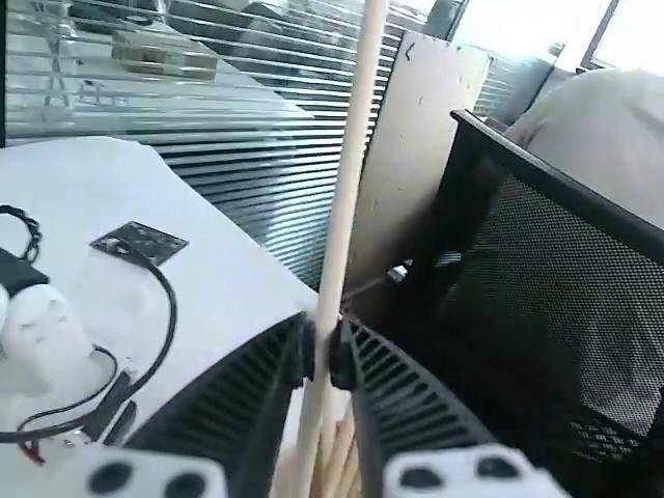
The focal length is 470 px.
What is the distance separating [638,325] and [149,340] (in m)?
0.57

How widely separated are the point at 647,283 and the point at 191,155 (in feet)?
2.40

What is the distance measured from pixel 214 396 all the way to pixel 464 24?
1.29m

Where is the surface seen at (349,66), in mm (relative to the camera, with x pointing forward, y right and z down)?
(1037, 16, -404)

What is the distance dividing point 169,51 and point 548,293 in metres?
0.68

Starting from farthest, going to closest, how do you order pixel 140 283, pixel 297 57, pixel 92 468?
pixel 297 57, pixel 140 283, pixel 92 468

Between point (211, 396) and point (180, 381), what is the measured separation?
0.933 feet

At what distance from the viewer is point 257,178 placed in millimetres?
993

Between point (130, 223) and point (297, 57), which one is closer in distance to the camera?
point (130, 223)

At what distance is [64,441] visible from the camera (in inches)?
11.50

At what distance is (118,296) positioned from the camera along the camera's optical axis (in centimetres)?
40.3

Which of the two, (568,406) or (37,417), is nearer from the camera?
(37,417)

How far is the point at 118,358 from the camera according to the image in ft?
1.16

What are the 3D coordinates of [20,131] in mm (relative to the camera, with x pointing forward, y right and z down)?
(612, -421, -155)

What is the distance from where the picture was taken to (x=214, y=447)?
3.28 inches

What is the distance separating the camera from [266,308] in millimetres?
457

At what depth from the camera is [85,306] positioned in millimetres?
383

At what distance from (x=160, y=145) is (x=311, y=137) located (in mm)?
364

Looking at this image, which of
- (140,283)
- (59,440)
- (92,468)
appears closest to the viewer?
(92,468)

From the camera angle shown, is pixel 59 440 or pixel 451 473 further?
pixel 59 440

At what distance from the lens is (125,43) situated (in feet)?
2.21

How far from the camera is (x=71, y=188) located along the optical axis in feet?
1.68

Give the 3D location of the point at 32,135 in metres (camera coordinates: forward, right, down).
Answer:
(0.623, -0.411, -0.152)
